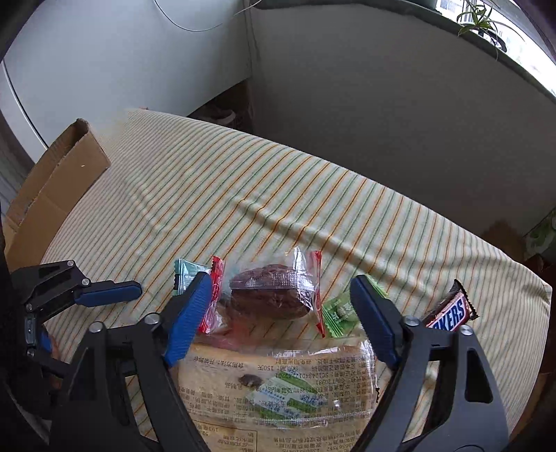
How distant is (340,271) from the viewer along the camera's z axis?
141mm

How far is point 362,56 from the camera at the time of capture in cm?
37.1

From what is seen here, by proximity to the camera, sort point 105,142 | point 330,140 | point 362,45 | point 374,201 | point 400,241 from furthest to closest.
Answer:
point 330,140
point 362,45
point 105,142
point 374,201
point 400,241

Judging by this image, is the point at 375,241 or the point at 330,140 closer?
the point at 375,241

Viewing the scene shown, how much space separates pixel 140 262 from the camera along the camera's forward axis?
0.152 meters

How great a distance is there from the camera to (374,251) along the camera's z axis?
5.73 inches

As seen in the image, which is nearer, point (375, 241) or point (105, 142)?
point (375, 241)

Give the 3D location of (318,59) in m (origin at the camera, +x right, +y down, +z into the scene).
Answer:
(0.103, -0.423, 0.443)

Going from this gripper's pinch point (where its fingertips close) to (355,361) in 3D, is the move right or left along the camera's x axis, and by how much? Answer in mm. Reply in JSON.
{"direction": "right", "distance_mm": 38}

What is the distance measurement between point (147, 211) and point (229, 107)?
669 millimetres

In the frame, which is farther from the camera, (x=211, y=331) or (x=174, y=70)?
(x=174, y=70)

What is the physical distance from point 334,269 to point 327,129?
58.0cm

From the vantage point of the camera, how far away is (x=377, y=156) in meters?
0.574

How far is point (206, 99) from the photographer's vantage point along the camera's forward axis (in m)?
0.528

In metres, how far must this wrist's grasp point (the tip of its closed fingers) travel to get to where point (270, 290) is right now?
0.017

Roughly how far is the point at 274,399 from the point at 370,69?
58.8cm

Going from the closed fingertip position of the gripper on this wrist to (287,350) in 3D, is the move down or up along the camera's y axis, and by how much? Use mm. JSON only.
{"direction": "down", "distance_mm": 30}

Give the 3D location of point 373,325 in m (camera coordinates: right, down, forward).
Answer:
(0.041, 0.047, 0.080)

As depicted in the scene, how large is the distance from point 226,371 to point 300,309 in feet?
0.172

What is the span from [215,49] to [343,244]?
61.0 centimetres

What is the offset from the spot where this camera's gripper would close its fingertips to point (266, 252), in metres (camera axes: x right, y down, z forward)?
(-0.010, -0.013, 0.023)

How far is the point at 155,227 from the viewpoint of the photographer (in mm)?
168

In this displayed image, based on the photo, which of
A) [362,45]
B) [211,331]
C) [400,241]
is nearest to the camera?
[211,331]

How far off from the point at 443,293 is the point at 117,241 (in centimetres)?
28.8

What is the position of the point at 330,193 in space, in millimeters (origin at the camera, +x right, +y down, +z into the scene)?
(42, -22, 174)

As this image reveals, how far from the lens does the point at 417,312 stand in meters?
0.119

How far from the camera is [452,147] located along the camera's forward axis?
0.391m
